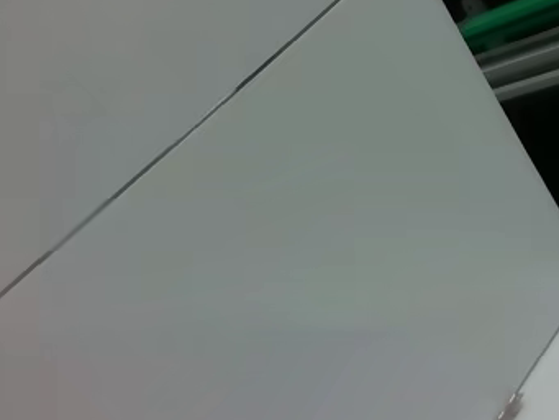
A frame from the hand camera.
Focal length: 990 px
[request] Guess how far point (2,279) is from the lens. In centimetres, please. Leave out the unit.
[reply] 63.9
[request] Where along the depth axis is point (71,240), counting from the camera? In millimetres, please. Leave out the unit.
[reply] 669
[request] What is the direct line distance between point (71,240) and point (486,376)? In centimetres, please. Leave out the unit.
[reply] 41.5
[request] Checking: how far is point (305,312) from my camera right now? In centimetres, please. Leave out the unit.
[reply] 77.8
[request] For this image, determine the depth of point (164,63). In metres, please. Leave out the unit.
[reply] 0.724
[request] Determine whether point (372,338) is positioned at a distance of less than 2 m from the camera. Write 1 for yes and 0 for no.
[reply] 1
